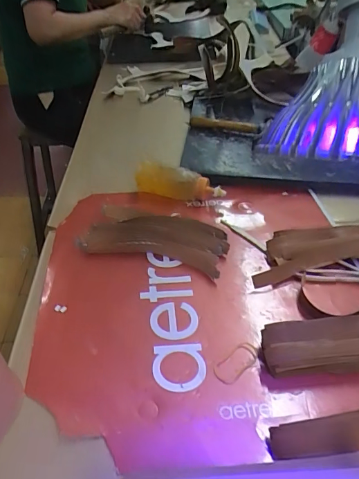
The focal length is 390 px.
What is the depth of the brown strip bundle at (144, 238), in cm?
53.8
